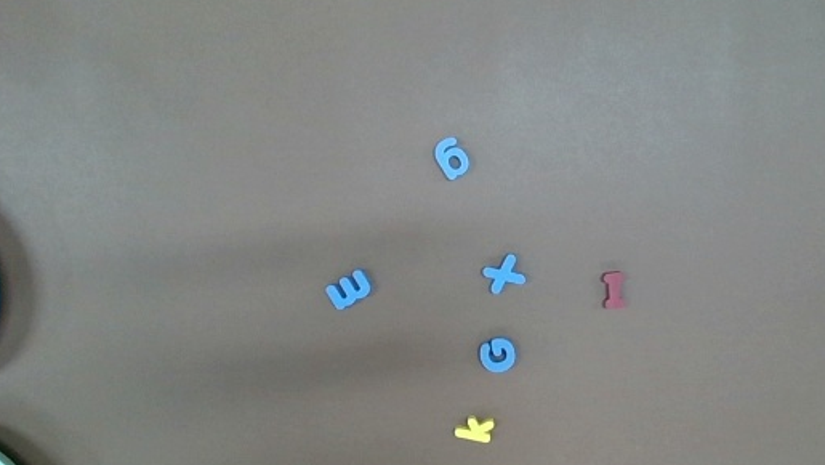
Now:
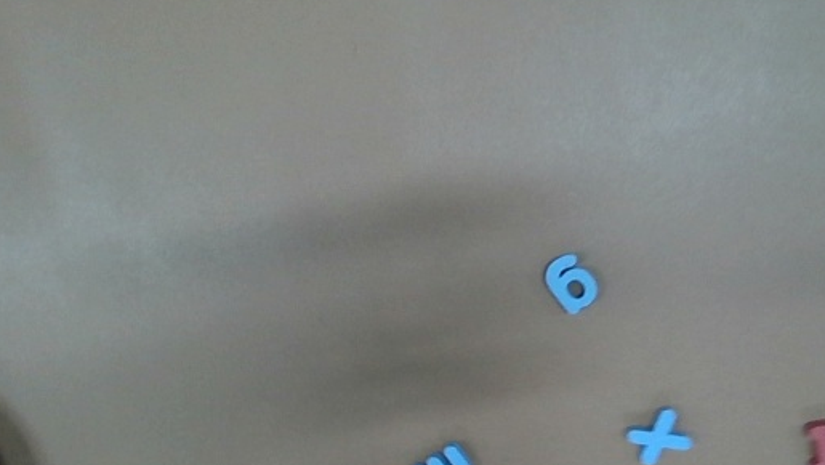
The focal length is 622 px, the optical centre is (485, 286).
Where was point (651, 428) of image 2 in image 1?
[499, 267]
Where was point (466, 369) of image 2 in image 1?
[374, 214]
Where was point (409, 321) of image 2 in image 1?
[336, 175]
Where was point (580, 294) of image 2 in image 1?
[457, 166]
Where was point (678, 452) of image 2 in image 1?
[516, 286]
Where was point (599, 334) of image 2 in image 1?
[469, 196]
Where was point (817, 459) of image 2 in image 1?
[608, 299]
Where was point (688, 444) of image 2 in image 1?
[522, 280]
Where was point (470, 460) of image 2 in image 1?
[370, 281]
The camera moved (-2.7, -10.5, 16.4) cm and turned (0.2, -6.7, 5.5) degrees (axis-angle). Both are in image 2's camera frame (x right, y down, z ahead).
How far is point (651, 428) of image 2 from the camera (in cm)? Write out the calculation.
Match in image 1: (499, 267)
Lens distortion: small
With the camera's turn undone = (499, 267) rotated by (-0.2, 6.7, -5.5) degrees = (570, 264)
Disparity in y = 264 - 428 = -164 px
Pixels from centre = 264 - 286 = -22 px
Depth = (focal length * move down - pixels from centre * move ahead) / disparity = (622 * (-10.5) - (-22) * 16.4) / (-164) = (-6531 - (-360.8)) / (-164) = -6170.2 / (-164) = 37.6 cm
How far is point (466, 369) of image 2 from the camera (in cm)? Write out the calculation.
Match in image 1: (374, 214)
Lens distortion: small
With the camera's turn undone = (374, 214) rotated by (-0.2, 6.7, -5.5) degrees = (442, 225)
Disparity in y = 225 - 369 = -144 px
Pixels from centre = 225 - 286 = -61 px
Depth = (focal length * move down - pixels from centre * move ahead) / disparity = (622 * (-10.5) - (-61) * 16.4) / (-144) = (-6531 - (-1000.4)) / (-144) = -5530.6 / (-144) = 38.4 cm
